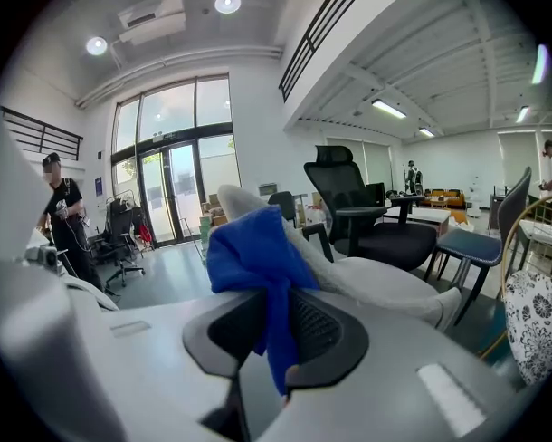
**Question:** Locate any cloth with one point.
**Answer:** (255, 253)

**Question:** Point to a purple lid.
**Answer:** not in frame

